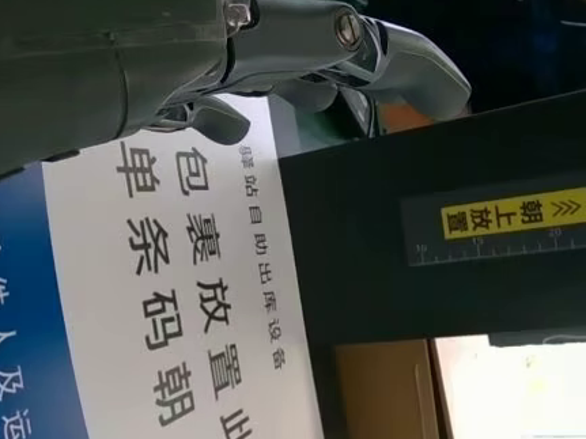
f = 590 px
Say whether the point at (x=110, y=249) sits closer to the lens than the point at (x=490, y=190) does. Yes
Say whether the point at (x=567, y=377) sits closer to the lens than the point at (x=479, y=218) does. No
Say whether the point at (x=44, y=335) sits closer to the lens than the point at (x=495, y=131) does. Yes
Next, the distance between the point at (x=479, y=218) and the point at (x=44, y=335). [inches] 11.3 in
